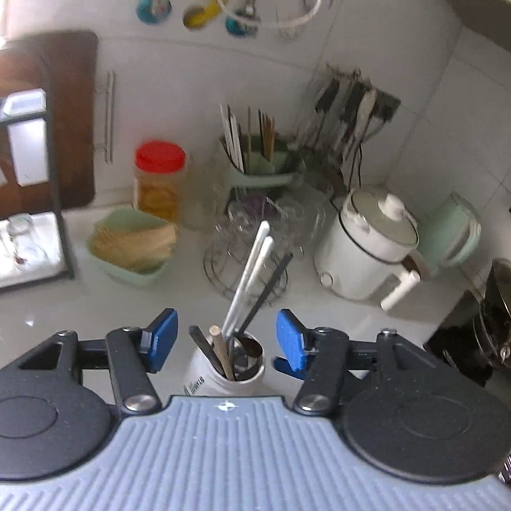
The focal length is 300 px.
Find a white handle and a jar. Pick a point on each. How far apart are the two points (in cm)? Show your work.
White handle: at (410, 279), depth ≈ 50.7 cm
Jar: at (159, 174), depth ≈ 49.3 cm
Difference across the image ≈ 51.9 cm
Depth difference = 50.7 − 49.3 = 1.4 cm
Total distance = √(difference across the image² + depth difference²) = √(51.9² + 1.4²) = 51.9 cm
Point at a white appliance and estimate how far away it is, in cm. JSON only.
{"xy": [373, 233], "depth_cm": 48.1}
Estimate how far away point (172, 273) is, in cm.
53.2
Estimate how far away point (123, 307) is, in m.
0.454
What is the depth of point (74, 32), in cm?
30.4
